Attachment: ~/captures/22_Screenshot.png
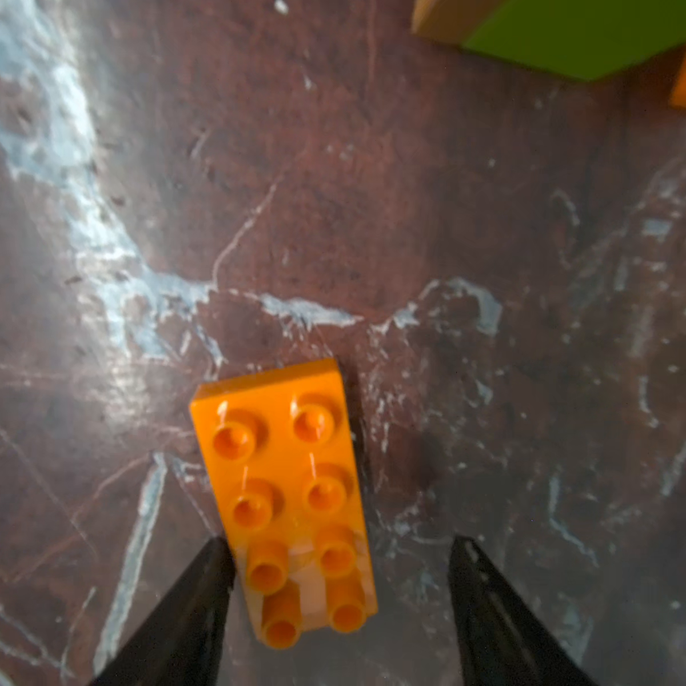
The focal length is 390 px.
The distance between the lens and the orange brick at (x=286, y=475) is 83 mm.
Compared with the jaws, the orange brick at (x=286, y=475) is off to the left.
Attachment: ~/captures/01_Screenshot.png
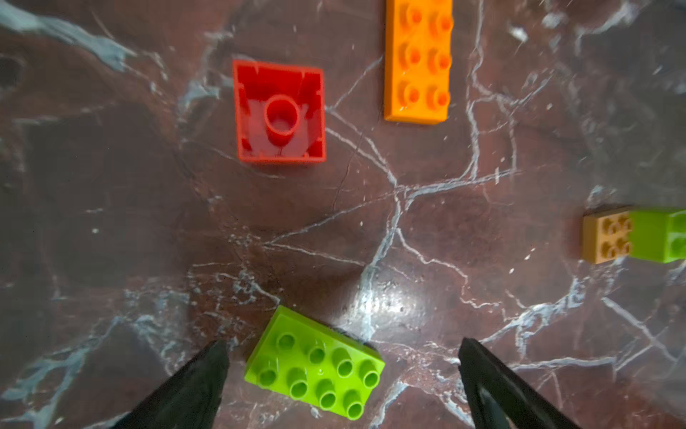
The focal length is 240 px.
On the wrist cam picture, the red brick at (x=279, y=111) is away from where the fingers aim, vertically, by 79 mm up.
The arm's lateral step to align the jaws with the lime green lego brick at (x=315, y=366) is 12 mm to the left.
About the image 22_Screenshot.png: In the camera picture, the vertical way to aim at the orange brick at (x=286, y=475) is up.
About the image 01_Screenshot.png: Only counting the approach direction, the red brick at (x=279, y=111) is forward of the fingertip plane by 40 mm.
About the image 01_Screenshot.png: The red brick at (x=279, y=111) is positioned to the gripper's left.
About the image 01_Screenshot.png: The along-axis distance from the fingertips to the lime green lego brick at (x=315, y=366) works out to 7 mm.
